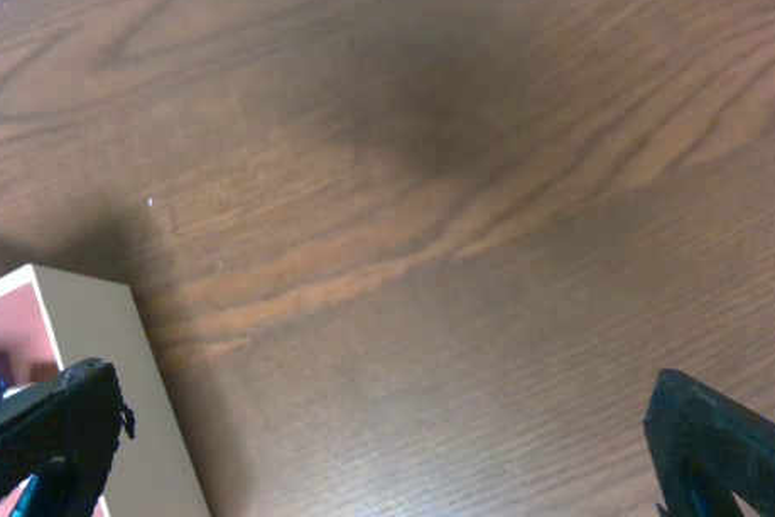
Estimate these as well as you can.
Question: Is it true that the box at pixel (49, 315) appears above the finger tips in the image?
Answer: Yes.

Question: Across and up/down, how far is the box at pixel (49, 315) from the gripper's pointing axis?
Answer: Shift 6.6 inches to the left and 3.7 inches down.

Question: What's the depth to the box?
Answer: Estimated at 11.0 inches.

